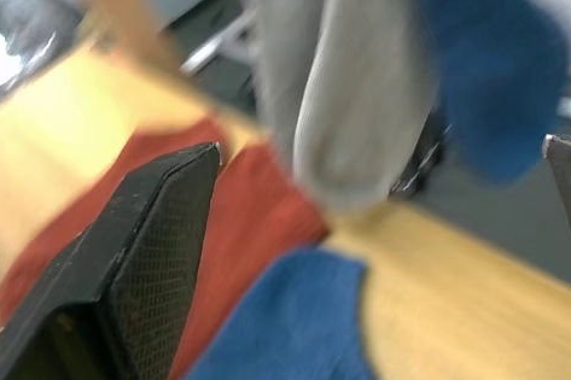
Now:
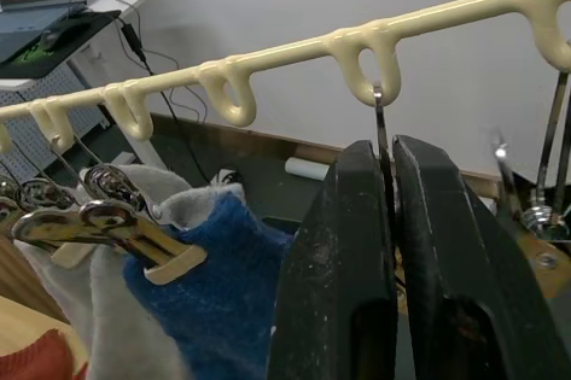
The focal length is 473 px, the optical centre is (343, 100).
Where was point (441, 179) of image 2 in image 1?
on the gripper
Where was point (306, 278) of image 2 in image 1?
on the gripper
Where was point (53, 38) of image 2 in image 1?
out of view
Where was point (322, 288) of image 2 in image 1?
on the gripper
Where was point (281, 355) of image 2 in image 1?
on the gripper
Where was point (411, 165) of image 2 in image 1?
on the gripper
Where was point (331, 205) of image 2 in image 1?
on the gripper
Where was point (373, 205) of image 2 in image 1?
on the gripper
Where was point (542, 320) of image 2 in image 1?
on the gripper
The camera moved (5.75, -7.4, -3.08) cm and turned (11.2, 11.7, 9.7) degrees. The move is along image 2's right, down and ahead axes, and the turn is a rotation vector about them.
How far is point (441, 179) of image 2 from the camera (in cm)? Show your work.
Match in image 1: it moves with the camera, so can't triangulate
Depth ≈ 7.8 cm
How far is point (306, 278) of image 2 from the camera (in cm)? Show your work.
Match in image 1: it moves with the camera, so can't triangulate
Depth ≈ 6.3 cm
